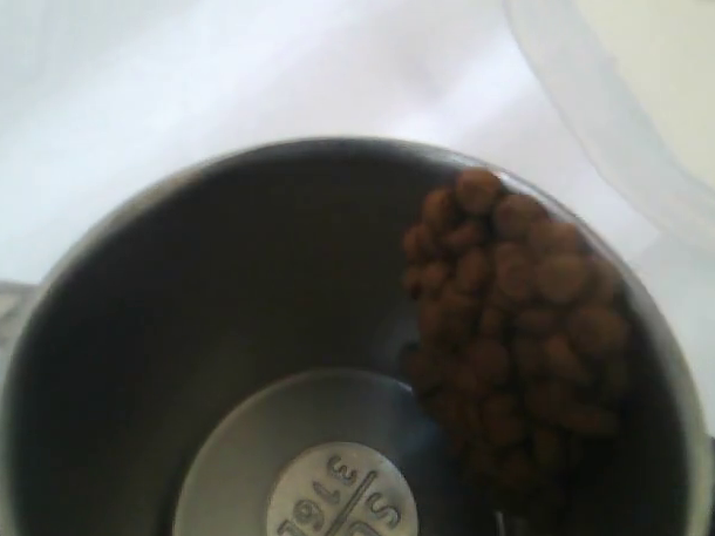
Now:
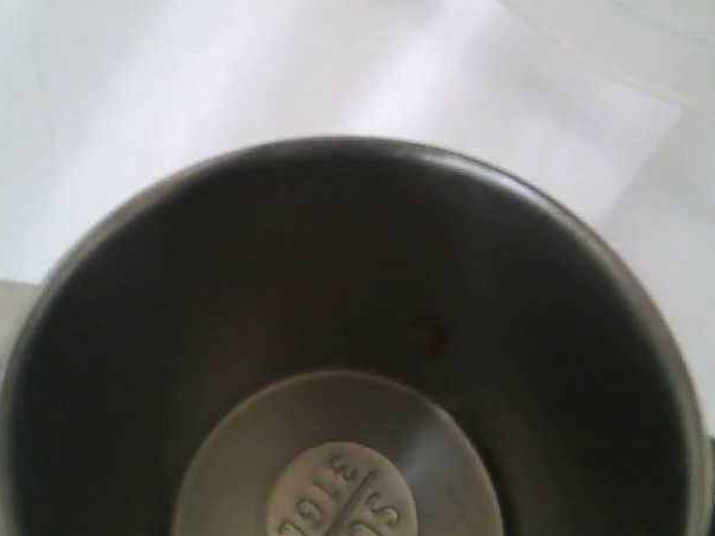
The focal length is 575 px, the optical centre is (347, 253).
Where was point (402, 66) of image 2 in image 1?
[399, 134]
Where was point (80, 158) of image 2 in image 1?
[60, 109]
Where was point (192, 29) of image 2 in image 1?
[218, 31]
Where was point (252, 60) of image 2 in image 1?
[264, 79]
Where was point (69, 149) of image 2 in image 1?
[52, 97]
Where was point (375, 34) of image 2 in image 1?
[384, 98]
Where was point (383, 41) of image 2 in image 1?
[389, 107]
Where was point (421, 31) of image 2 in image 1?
[425, 110]
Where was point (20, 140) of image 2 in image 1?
[6, 70]
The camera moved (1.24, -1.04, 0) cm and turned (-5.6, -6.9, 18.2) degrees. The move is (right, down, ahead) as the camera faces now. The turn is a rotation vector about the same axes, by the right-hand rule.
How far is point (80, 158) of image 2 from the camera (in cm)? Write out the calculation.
Same point in image 1: (60, 109)
Lens distortion: small
With the camera's turn undone = (60, 109) rotated by (5.6, 6.9, -18.2) degrees = (99, 142)
Disparity in x = 99 − 80 = 19 px
Pixels from centre = 99 − 347 = -248 px
Depth = (focal length × move right − pixels from centre × move ahead) / disparity = (575 × 1.24 − (-248) × 0) / 19 = (713 − 0) / 19 = 713 / 19 = 37.5 cm
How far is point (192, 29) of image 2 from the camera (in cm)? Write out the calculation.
Same point in image 1: (218, 31)
Lens distortion: small
With the camera's turn undone = (218, 31) rotated by (5.6, 6.9, -18.2) degrees = (212, 14)
Disparity in x = 212 − 192 = 20 px
Pixels from centre = 212 − 347 = -135 px
Depth = (focal length × move right − pixels from centre × move ahead) / disparity = (575 × 1.24 − (-135) × 0) / 20 = (713 − 0) / 20 = 713 / 20 = 35.6 cm
